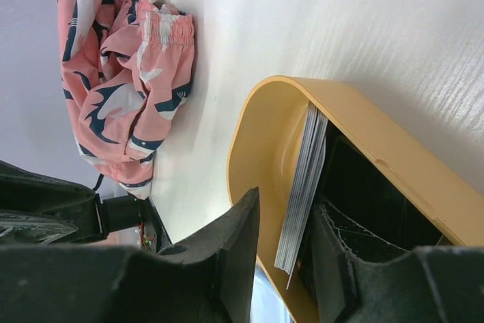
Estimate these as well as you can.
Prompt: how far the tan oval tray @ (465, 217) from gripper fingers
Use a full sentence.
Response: The separation between the fingertips and the tan oval tray @ (465, 217) measures 3.2in.

